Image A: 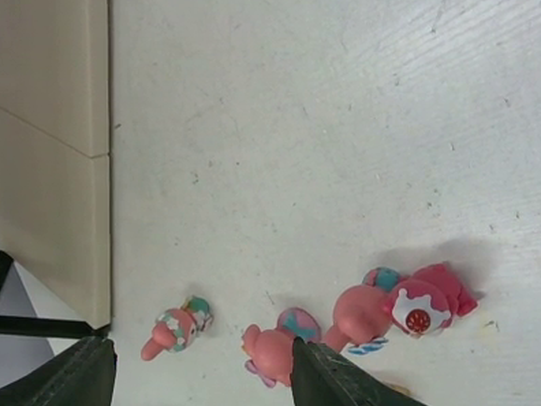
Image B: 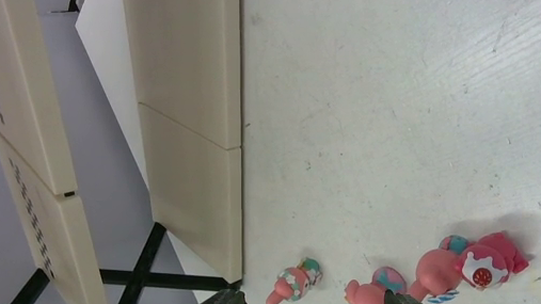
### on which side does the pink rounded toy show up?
Right.

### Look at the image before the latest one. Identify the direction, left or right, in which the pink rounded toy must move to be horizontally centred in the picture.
Left.

